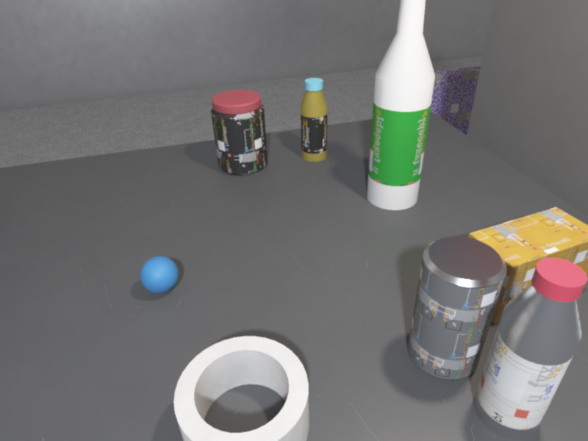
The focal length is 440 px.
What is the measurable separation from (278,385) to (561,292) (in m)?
0.239

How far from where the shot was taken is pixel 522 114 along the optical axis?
865 mm

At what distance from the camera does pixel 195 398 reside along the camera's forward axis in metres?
0.359

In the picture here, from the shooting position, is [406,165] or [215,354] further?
[406,165]

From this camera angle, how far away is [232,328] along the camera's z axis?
1.551ft

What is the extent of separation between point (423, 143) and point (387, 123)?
0.064m

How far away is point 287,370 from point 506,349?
0.555 ft

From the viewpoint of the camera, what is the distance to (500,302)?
1.471 ft

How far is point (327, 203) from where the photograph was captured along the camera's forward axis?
0.675 metres

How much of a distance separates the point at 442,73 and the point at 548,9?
1041mm

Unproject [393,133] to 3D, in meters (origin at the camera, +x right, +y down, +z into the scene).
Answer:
(0.132, -0.115, 0.589)

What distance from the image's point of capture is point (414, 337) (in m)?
0.412

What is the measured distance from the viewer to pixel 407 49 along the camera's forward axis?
1.778ft

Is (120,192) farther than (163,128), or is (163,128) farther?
(163,128)

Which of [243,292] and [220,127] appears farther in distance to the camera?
[220,127]

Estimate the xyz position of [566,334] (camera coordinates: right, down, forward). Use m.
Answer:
(0.184, 0.077, 0.300)

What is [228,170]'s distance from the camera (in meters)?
0.751
